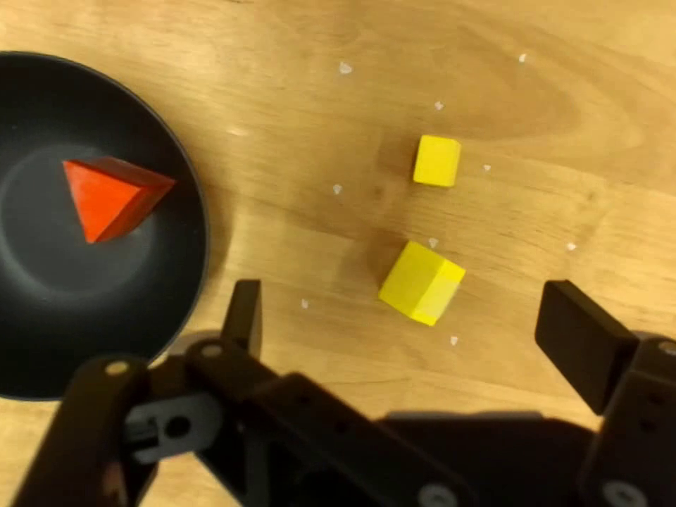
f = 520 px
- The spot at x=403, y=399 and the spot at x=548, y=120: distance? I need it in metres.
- From the spot at x=403, y=399 to the spot at x=548, y=120 it is 0.206m.
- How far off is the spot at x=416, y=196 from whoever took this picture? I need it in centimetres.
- Measured from the camera, the spot at x=416, y=196 is 33.3cm away.
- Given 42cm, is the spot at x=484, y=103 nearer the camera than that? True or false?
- True
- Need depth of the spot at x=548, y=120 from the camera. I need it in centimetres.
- From where the picture was taken, the spot at x=548, y=120 is about 33.6cm away.
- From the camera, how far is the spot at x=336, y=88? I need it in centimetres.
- The camera sees the spot at x=336, y=88 at a depth of 31.5cm.
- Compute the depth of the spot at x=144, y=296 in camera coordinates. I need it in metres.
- Looking through the camera, the spot at x=144, y=296 is about 0.306m away.
